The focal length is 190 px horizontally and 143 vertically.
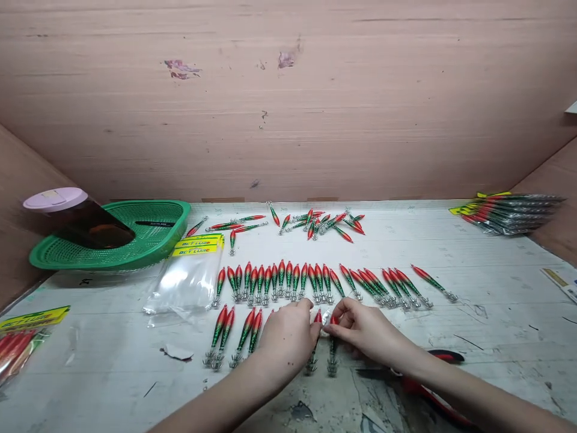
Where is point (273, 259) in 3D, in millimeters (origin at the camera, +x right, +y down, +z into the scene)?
(-36, 137, 451)

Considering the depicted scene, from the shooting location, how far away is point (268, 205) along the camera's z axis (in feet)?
1.864

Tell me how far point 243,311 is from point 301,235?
26.2 cm

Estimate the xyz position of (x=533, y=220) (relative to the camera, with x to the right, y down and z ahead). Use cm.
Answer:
(61.9, 1.4, 45.0)

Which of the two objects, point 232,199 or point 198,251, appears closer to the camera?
point 198,251

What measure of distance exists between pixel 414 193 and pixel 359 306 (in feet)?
1.464

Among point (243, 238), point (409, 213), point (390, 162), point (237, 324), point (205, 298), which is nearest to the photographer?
point (237, 324)

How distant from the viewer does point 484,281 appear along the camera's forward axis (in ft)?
1.283

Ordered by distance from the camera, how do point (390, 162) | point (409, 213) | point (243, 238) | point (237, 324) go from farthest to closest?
point (409, 213) → point (243, 238) → point (390, 162) → point (237, 324)

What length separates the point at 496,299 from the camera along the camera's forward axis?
0.358 m

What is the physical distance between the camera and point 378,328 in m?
0.243

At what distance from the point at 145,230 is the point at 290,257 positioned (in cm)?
44.7

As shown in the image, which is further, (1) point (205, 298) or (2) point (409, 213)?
(2) point (409, 213)

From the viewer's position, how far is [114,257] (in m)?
0.482

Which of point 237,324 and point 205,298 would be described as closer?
point 237,324

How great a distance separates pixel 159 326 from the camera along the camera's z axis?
0.345 meters

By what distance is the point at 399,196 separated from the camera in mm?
541

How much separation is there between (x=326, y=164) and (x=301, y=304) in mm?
390

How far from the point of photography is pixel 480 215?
53.3 centimetres

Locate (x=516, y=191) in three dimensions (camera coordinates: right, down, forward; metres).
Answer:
(0.659, -0.096, 0.518)

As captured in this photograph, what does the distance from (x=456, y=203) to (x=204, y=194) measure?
2.578 feet

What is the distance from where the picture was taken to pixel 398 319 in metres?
0.333

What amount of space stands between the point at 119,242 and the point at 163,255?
18.2 cm
